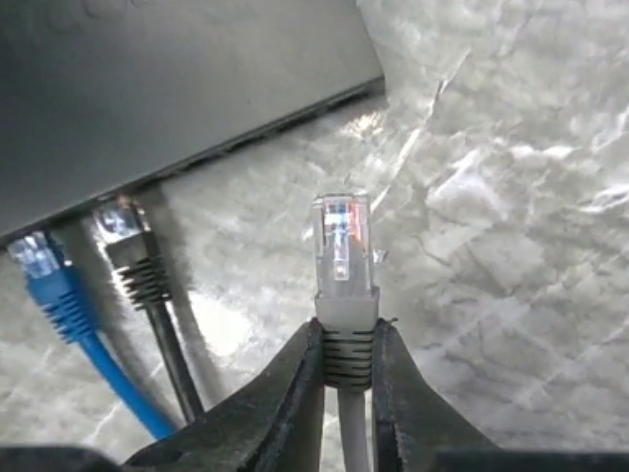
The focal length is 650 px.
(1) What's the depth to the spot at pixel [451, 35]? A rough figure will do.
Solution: 0.20 metres.
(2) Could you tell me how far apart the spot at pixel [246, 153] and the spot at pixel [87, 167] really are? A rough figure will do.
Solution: 0.05 metres.
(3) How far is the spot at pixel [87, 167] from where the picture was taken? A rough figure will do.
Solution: 0.19 metres.
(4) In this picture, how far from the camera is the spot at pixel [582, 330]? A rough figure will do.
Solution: 0.20 metres.
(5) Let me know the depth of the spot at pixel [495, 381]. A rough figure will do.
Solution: 0.20 metres.
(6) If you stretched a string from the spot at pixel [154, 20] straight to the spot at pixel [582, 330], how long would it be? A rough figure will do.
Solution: 0.16 metres.
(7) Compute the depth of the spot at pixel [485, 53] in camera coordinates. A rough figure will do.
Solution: 0.20 metres.
